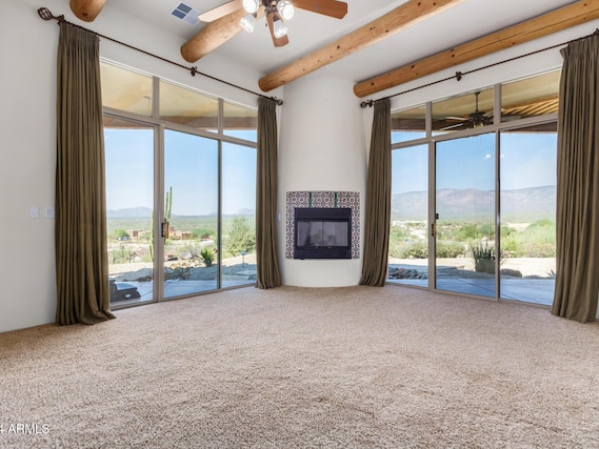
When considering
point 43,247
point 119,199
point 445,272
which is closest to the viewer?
point 43,247

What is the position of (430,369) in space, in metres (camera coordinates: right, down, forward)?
(0.93, 1.03, 2.38)

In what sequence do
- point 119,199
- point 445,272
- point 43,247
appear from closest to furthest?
point 43,247 < point 119,199 < point 445,272

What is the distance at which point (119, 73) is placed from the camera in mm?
4104

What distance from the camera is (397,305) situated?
14.0 feet

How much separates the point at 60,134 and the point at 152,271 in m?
1.85

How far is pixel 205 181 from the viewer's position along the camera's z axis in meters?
4.98

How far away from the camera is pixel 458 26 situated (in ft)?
13.3

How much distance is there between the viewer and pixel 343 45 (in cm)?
427

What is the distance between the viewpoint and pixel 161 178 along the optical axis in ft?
14.7

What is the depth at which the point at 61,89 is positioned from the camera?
3526 mm

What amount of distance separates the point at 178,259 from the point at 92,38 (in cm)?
269

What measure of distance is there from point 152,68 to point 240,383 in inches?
152

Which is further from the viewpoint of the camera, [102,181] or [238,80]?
[238,80]

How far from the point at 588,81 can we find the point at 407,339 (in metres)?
3.40

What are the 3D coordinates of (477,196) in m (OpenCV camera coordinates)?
(2.49, -0.40, 4.69)

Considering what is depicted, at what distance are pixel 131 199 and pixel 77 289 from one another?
3.96 ft

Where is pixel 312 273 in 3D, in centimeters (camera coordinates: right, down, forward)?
(21, 79, 548)

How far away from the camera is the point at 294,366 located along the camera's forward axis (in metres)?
2.47

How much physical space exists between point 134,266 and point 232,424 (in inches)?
122

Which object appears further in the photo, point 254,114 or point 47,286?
point 254,114

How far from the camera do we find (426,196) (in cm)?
523

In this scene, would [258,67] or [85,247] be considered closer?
[85,247]
